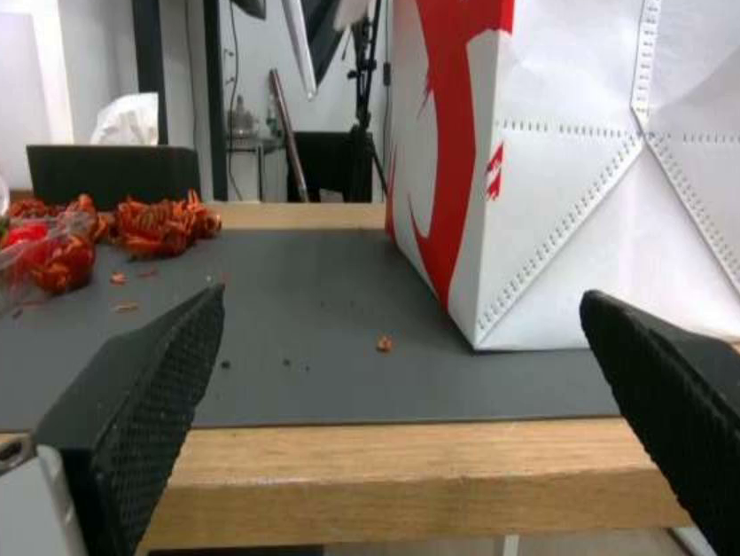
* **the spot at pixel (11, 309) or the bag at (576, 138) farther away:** the spot at pixel (11, 309)
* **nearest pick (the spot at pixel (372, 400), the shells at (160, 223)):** the spot at pixel (372, 400)
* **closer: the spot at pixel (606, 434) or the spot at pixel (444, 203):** the spot at pixel (606, 434)
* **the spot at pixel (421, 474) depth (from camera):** 6.3 inches
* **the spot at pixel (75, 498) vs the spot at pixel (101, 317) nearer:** the spot at pixel (75, 498)
